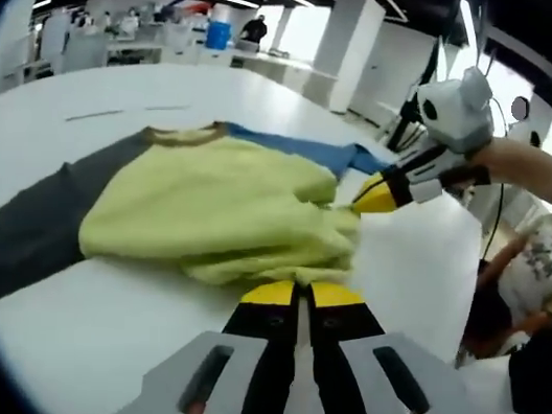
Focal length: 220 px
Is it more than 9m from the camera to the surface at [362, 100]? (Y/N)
N.
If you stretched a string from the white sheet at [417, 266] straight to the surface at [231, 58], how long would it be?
2.52m.
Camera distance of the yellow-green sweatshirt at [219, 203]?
0.16m.
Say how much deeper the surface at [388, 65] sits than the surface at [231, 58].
1.69m.
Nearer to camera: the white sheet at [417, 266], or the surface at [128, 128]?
The white sheet at [417, 266].
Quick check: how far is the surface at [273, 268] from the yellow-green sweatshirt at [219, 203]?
0.06m.
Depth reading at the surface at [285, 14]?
4.49m.
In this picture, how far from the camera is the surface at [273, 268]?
0.14m.
